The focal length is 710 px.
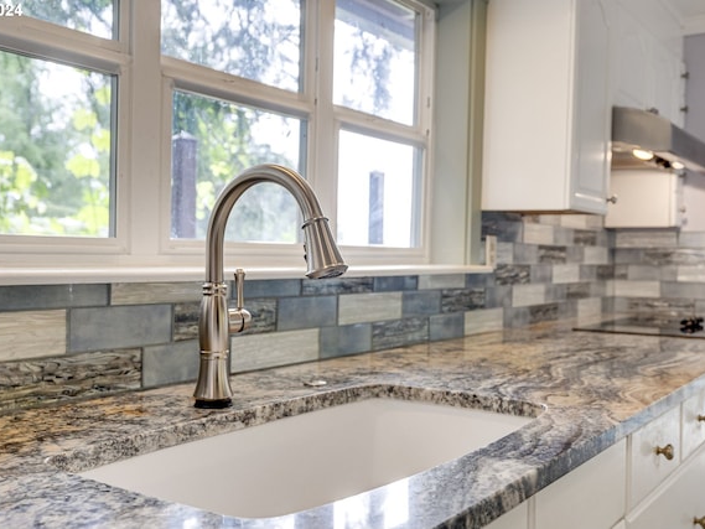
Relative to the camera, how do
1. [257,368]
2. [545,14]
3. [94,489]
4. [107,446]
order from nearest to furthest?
1. [94,489]
2. [107,446]
3. [257,368]
4. [545,14]

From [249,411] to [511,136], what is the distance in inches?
61.2

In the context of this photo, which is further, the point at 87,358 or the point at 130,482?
the point at 87,358

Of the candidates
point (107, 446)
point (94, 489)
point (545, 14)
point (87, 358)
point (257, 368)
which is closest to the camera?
point (94, 489)

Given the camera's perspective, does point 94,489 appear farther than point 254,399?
No

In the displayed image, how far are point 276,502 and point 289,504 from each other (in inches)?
1.1

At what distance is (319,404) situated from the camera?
4.69 ft

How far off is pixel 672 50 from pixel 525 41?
1377 mm

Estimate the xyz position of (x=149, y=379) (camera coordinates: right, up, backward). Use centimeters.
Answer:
(-41, -23, -143)

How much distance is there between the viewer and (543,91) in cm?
238

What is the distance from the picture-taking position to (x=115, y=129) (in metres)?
1.49

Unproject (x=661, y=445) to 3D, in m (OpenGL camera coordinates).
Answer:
(0.65, -0.38, -1.49)

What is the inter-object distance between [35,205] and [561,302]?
7.80ft

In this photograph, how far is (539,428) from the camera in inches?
46.1

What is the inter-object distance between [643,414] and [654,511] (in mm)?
287

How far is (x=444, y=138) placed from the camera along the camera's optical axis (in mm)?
2468

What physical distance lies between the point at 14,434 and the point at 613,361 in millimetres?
1503

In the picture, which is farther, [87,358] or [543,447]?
[87,358]

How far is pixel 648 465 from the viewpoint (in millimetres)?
1433

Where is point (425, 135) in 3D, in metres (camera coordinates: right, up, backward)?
(0.25, 0.45, -2.46)

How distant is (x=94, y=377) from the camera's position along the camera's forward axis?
52.2 inches

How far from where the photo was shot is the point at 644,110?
282cm

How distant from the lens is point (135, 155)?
151 centimetres
